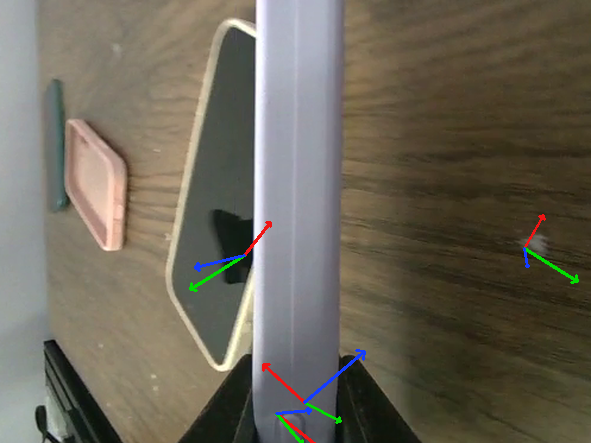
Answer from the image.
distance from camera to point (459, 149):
0.13 m
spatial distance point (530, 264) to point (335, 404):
0.06 m
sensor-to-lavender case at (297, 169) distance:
0.07 m
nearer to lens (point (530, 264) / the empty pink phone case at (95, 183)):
Point (530, 264)
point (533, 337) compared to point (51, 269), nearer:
Point (533, 337)
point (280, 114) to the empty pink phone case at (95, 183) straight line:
0.38 m
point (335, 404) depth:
0.08 m
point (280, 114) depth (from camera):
0.07 m
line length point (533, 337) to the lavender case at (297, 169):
0.08 m
